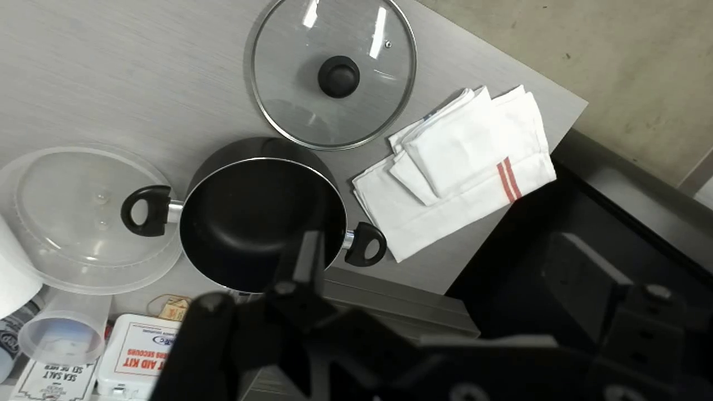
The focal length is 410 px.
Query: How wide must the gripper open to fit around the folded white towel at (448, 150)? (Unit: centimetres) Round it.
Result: 15
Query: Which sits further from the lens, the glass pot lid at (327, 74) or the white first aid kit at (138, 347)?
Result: white first aid kit
